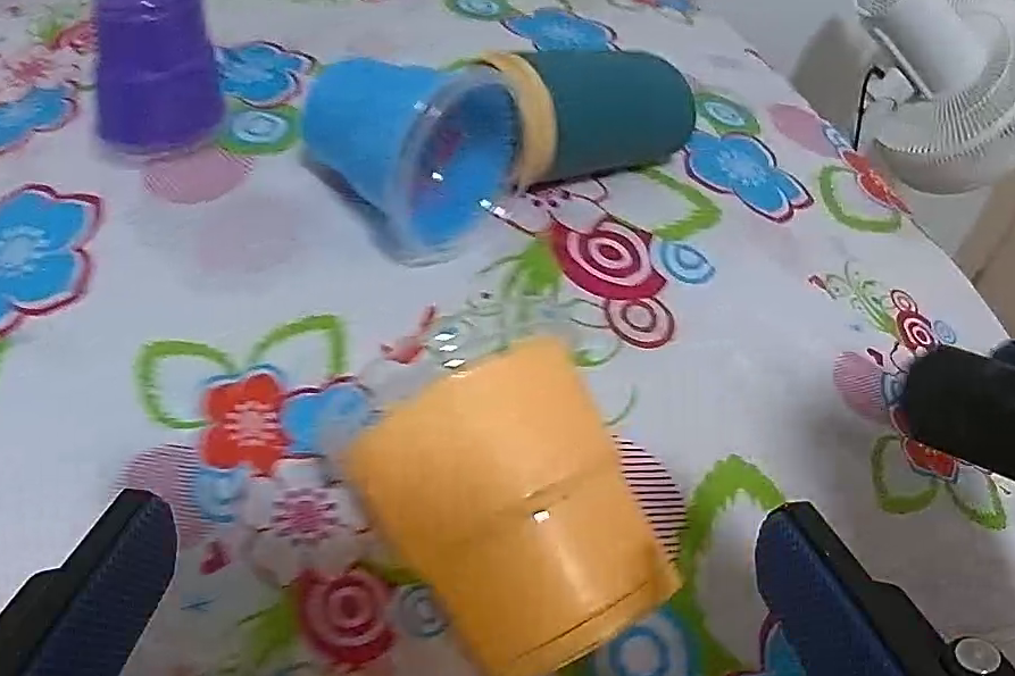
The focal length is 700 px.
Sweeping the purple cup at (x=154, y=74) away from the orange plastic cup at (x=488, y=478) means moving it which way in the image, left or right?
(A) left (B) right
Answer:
(A) left
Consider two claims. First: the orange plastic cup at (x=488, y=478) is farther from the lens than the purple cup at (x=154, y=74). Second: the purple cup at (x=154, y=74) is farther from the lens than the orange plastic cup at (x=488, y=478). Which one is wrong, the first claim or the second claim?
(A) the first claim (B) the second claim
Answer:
(A) the first claim
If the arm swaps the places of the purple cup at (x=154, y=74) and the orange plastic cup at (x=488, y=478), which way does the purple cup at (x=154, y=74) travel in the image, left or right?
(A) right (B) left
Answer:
(A) right
